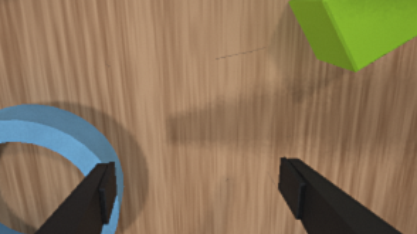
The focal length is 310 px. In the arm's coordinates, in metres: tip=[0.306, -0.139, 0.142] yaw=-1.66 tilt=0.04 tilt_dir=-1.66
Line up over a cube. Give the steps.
Cube: at (362, 12)
Where the gripper would land: (187, 132)
Gap right in the picture ≈ 0.070 m
Gap up in the picture ≈ 0.067 m
Picture right, in the arm's axes = (cos(yaw), sin(yaw)) = (cos(-1.66), sin(-1.66)) = (-0.089, -0.996)
Picture up, in the arm's axes = (-sin(yaw), cos(yaw)) = (0.996, -0.089)
Move = gap right × picture right + gap up × picture up = 0.070 × (-0.089, -0.996) + 0.067 × (0.996, -0.089) = (0.061, -0.076) m
Goal = tip + move = (0.306, -0.139) + (0.061, -0.076) = (0.367, -0.215) m
Length of the move = √(0.061² + (-0.076)²) = 0.097 m
Lined up to begin with (within 0.02 m)? 0.097 ≥ 0.02, so no
